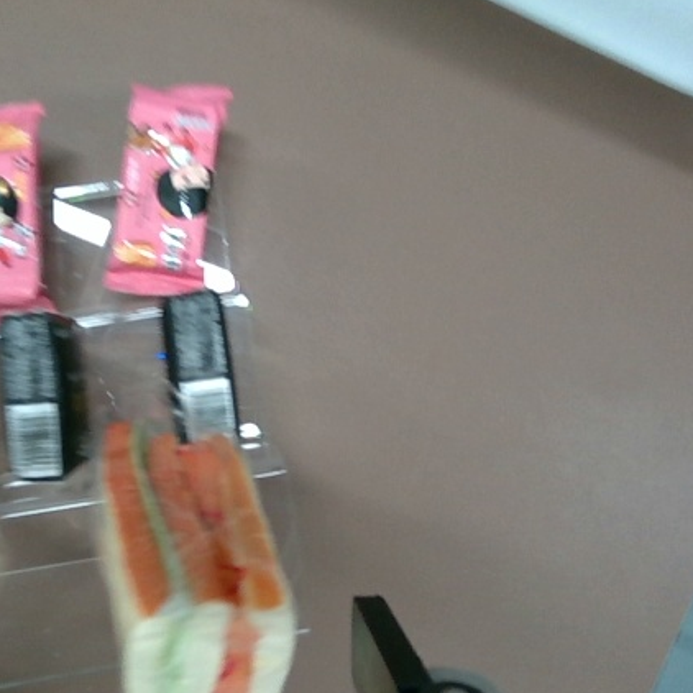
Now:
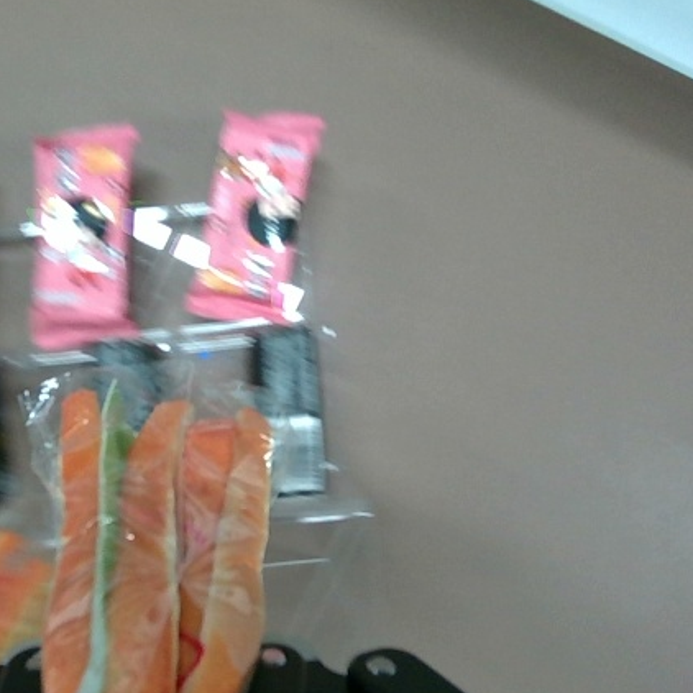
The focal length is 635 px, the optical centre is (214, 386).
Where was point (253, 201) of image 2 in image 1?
[164, 173]
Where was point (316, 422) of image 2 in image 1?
[228, 384]
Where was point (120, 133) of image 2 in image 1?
[27, 110]
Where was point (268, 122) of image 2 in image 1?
[176, 94]
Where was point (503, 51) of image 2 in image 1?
[405, 22]
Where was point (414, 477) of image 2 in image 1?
[343, 442]
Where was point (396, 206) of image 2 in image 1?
[311, 176]
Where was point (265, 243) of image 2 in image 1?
[178, 215]
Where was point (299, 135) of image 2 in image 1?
[207, 106]
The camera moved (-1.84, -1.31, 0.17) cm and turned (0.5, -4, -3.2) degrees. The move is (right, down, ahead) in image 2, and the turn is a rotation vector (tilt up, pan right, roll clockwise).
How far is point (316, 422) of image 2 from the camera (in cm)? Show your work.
In image 1: (228, 384)
Lens distortion: small
Without the rotation = (228, 384) rotated by (-0.5, 4, 3.2) degrees = (272, 392)
Parallax in x = 272 − 316 = -44 px
Pixels from centre = 272 − 214 = 58 px
Depth = (focal length × move right − pixels from centre × move ahead) / parallax = (635 × (-1.84) − 58 × 0.17) / (-44) = (-1168.4 − 9.86) / (-44) = -1178.26 / (-44) = 26.8 cm
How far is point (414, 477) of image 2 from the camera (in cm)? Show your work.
In image 1: (343, 442)
Lens distortion: small
Without the rotation = (343, 442) rotated by (-0.5, 4, 3.2) degrees = (386, 457)
Parallax in x = 386 − 414 = -28 px
Pixels from centre = 386 − 214 = 172 px
Depth = (focal length × move right − pixels from centre × move ahead) / parallax = (635 × (-1.84) − 172 × 0.17) / (-28) = (-1168.4 − 29.24) / (-28) = -1197.64 / (-28) = 42.8 cm
